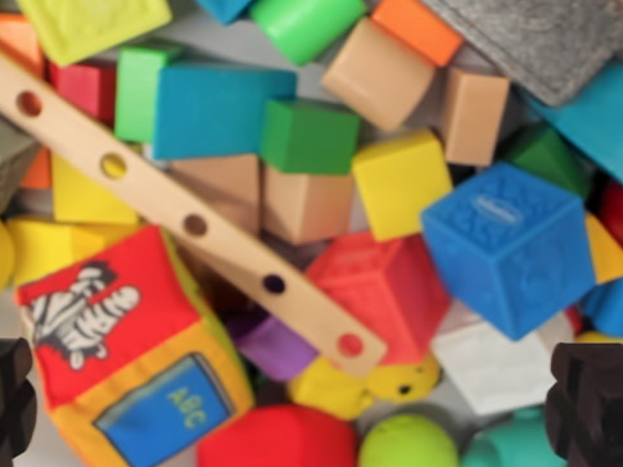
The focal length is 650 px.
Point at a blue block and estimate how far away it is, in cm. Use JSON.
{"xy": [506, 237], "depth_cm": 29.5}
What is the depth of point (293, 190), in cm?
35.5
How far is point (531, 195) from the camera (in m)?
0.311
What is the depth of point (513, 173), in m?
0.328
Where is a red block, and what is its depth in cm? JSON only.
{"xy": [386, 282], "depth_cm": 32.0}
